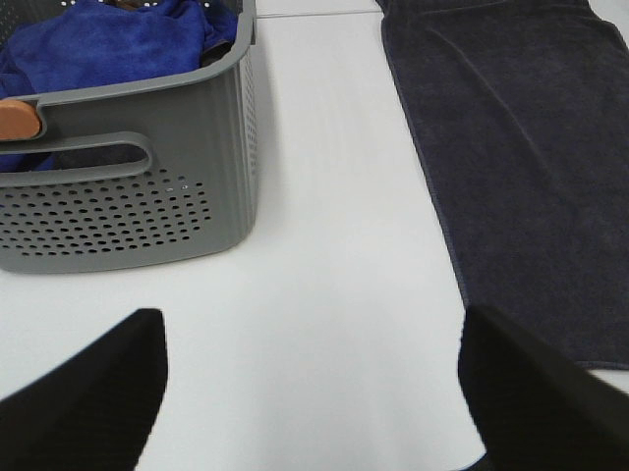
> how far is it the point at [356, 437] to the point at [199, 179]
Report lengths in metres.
0.211
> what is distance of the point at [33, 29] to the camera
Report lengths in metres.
0.470
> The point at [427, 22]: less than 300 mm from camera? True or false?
false
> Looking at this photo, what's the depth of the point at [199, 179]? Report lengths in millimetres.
344
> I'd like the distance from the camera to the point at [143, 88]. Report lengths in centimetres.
26.8
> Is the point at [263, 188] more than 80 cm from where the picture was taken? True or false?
false
